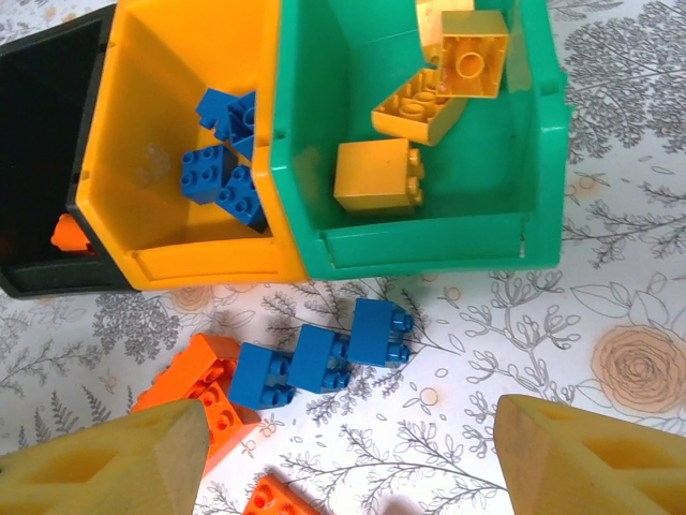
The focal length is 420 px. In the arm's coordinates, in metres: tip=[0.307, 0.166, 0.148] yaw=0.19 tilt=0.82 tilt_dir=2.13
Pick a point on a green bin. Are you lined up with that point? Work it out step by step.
Green bin: pixel (428, 246)
Spot straight below the gripper: (445, 402)
Gap right in the image ≈ 0.004 m
Gap up in the image ≈ 0.069 m
Image right, in the arm's axes = (cos(yaw), sin(yaw)) = (cos(0.19), sin(0.19)) = (0.982, 0.189)
Image up, in the arm's axes = (-sin(yaw), cos(yaw)) = (-0.189, 0.982)
Move = gap right × image right + gap up × image up = 0.004 × (0.982, 0.189) + 0.069 × (-0.189, 0.982) = (-0.009, 0.069) m
New position = tip + move = (0.307, 0.166) + (-0.009, 0.069) = (0.298, 0.235) m
Length of the move = √((-0.009)² + 0.069²) = 0.070 m
Lined up (within 0.02 m)? 0.070 ≥ 0.02, so no
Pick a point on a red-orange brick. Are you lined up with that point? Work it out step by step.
Red-orange brick: pixel (68, 231)
Spot straight below the gripper: (445, 402)
Gap right in the image ≈ -0.249 m
Gap up in the image ≈ 0.119 m
Image right, in the arm's axes = (cos(yaw), sin(yaw)) = (cos(0.19), sin(0.19)) = (0.982, 0.189)
Image up, in the arm's axes = (-sin(yaw), cos(yaw)) = (-0.189, 0.982)
Move = gap right × image right + gap up × image up = -0.249 × (0.982, 0.189) + 0.119 × (-0.189, 0.982) = (-0.267, 0.070) m
New position = tip + move = (0.307, 0.166) + (-0.267, 0.070) = (0.040, 0.236) m
Length of the move = √((-0.267)² + 0.070²) = 0.276 m
Lined up (within 0.02 m)? 0.276 ≥ 0.02, so no
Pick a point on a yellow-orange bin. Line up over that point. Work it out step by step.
Yellow-orange bin: pixel (204, 263)
Spot straight below the gripper: (445, 402)
Gap right in the image ≈ -0.122 m
Gap up in the image ≈ 0.077 m
Image right, in the arm's axes = (cos(yaw), sin(yaw)) = (cos(0.19), sin(0.19)) = (0.982, 0.189)
Image up, in the arm's axes = (-sin(yaw), cos(yaw)) = (-0.189, 0.982)
Move = gap right × image right + gap up × image up = -0.122 × (0.982, 0.189) + 0.077 × (-0.189, 0.982) = (-0.134, 0.053) m
New position = tip + move = (0.307, 0.166) + (-0.134, 0.053) = (0.173, 0.219) m
Length of the move = √((-0.134)² + 0.053²) = 0.144 m
Already lined up (within 0.02 m)? 0.144 ≥ 0.02, so no
